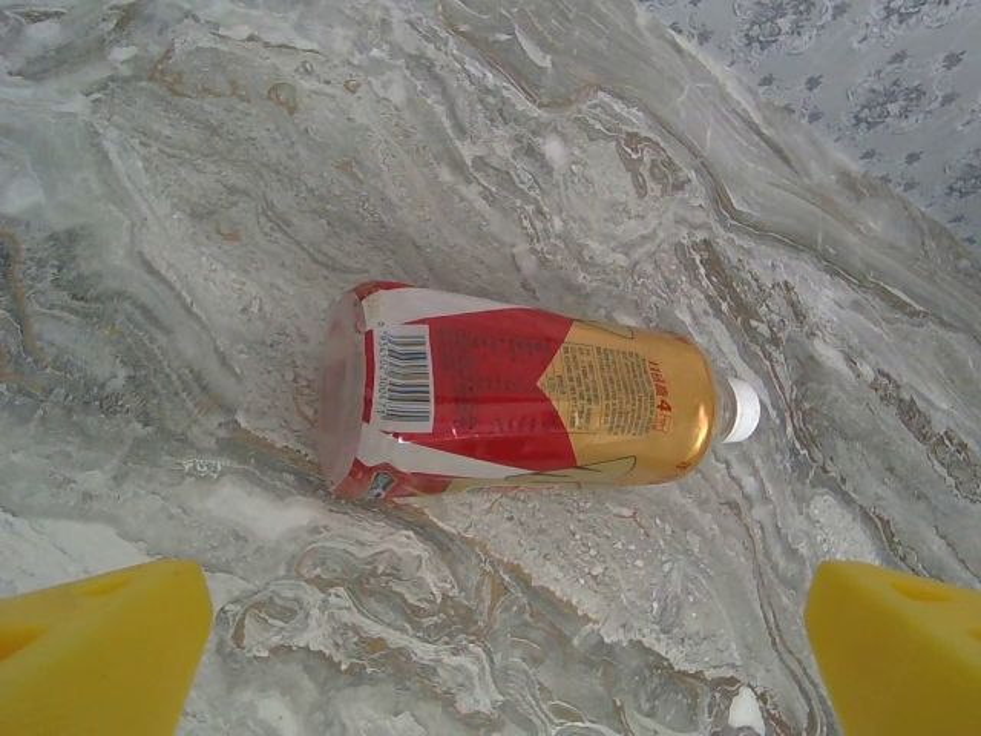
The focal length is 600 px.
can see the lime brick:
No.
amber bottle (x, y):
column 521, row 402
